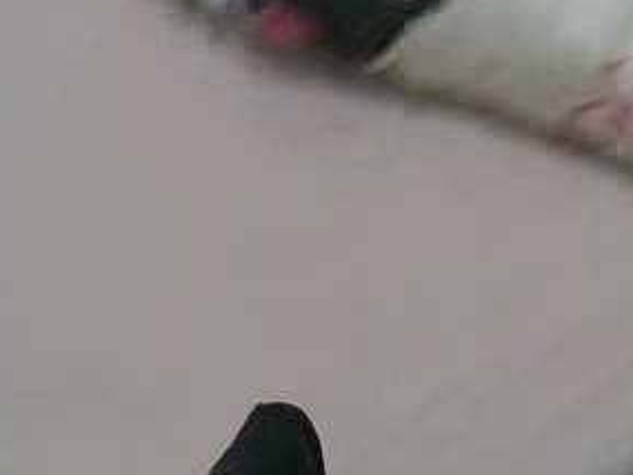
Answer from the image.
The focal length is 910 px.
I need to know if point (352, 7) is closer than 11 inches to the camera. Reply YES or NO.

NO

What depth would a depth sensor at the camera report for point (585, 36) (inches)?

19.0 inches

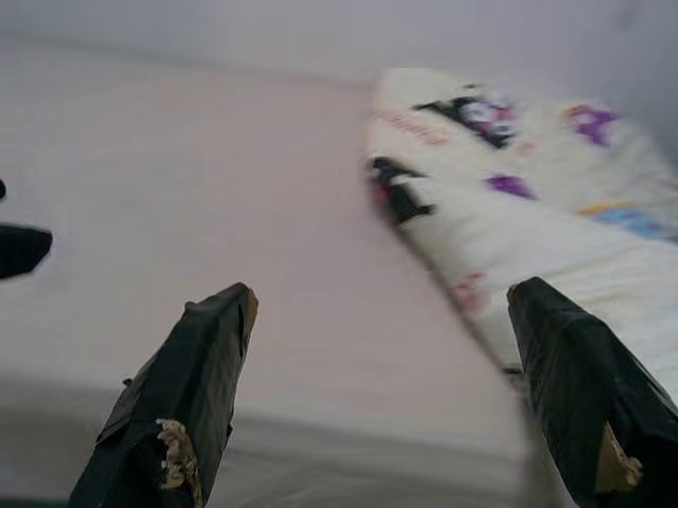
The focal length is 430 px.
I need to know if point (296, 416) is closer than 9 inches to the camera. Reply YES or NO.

NO

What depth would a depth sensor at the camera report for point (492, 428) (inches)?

16.0 inches

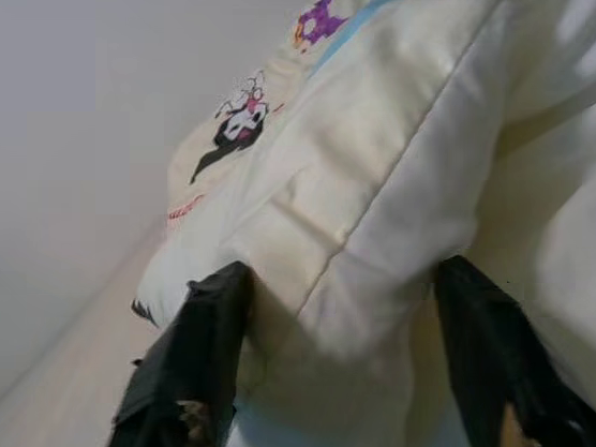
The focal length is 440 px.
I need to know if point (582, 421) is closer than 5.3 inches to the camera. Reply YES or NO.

YES

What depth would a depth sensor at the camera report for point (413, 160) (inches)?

4.2 inches

